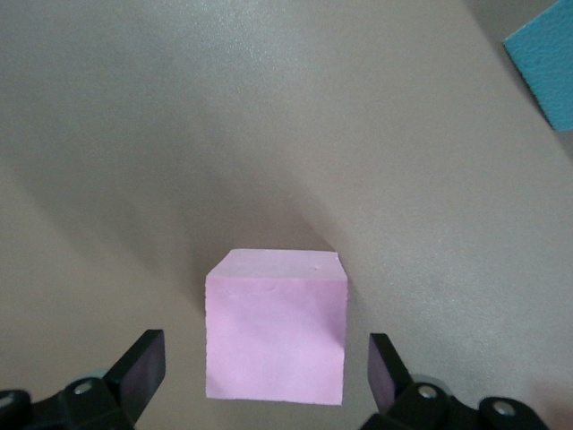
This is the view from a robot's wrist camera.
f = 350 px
To grab the pink block at [275, 302] from the side while staying clear of the blue block at [540, 48], approach from its left or right side, camera's view?
1) left 2) right
1
Suppose someone pokes the blue block at [540, 48] so it slides right in the picture; does it go away from the centre or toward the centre of the frame?
1) away from the centre 2) toward the centre
1
